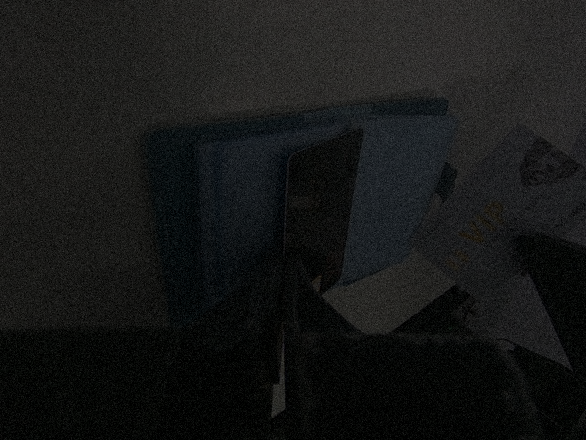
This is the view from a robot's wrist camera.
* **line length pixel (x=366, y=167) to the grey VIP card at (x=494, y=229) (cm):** 8.2
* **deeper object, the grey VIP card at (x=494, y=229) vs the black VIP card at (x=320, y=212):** grey VIP card
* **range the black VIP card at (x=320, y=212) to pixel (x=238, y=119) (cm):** 5.3
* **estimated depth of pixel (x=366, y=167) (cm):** 16.9
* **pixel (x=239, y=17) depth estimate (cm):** 11.0
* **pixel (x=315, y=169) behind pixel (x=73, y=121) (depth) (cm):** 4.8
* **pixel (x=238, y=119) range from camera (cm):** 12.4
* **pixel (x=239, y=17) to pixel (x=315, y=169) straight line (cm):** 5.8
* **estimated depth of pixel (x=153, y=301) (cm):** 13.4
